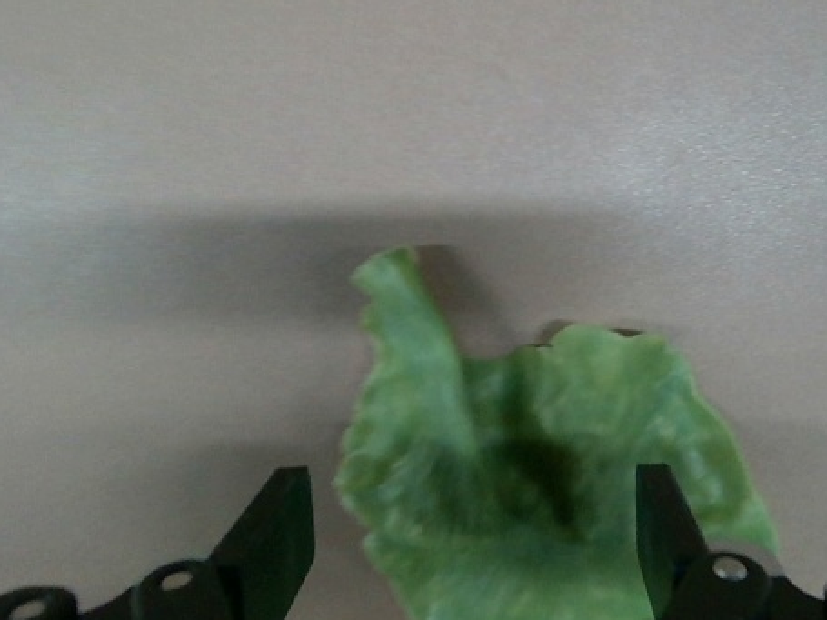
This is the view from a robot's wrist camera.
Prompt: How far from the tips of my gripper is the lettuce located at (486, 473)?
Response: 0.7 inches

